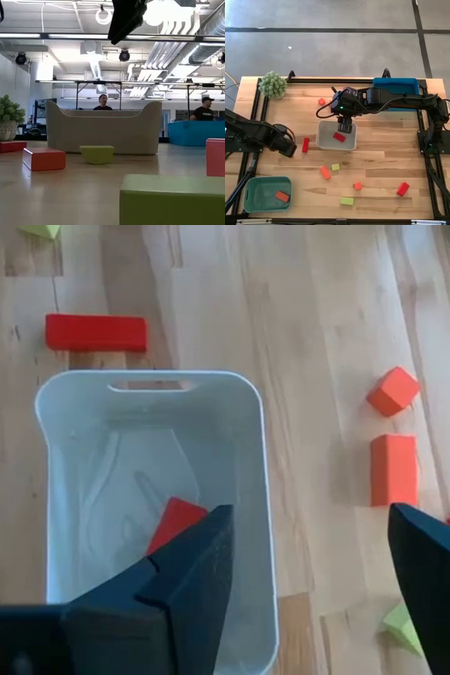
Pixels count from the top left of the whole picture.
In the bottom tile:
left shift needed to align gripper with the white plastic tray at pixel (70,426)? yes
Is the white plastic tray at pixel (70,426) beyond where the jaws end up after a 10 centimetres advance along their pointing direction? yes
